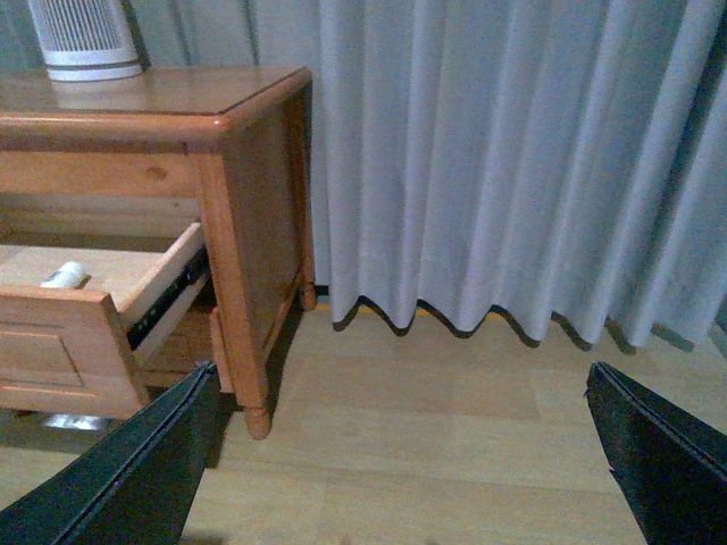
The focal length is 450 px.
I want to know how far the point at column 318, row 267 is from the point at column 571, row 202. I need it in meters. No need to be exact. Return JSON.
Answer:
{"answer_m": 0.49}
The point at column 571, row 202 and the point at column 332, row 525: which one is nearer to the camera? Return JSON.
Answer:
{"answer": "point at column 332, row 525"}
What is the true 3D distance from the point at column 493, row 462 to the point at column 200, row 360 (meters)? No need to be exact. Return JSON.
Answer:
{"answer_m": 0.47}
